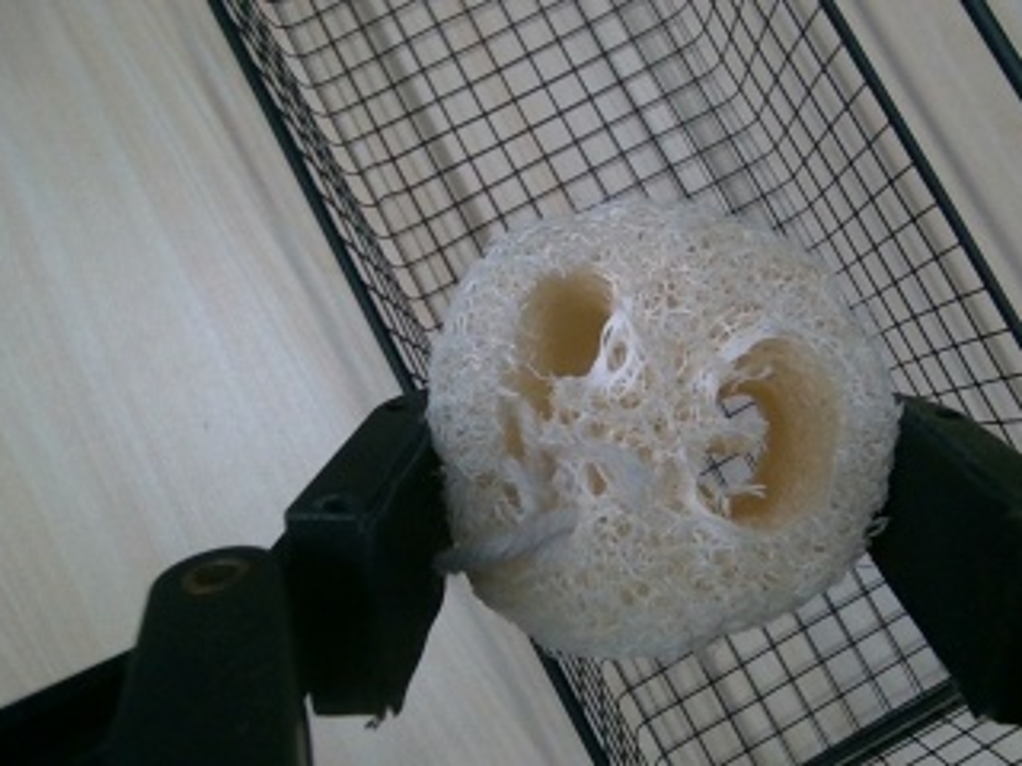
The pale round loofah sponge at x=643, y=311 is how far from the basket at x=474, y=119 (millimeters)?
212mm

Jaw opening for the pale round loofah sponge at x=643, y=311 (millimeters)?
54mm

